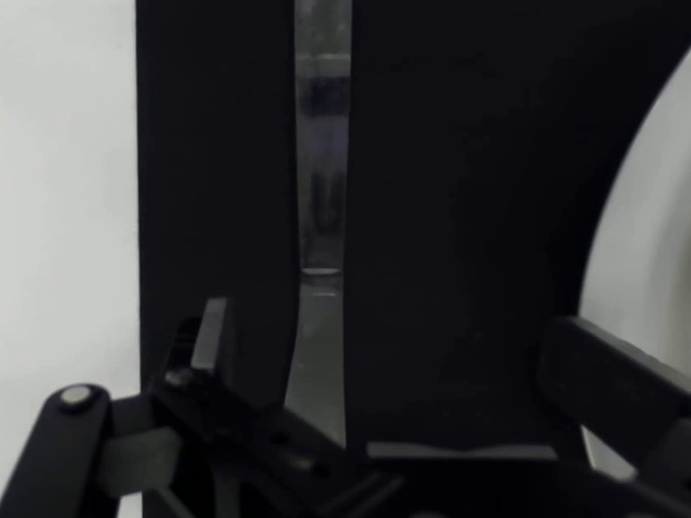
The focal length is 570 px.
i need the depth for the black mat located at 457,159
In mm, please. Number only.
167
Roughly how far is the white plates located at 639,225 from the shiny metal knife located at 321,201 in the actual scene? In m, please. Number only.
0.08
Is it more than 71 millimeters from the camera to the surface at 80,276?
yes
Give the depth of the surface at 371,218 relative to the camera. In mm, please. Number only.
170
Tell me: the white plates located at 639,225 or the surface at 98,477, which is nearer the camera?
surface at 98,477
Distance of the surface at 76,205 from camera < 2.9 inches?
no
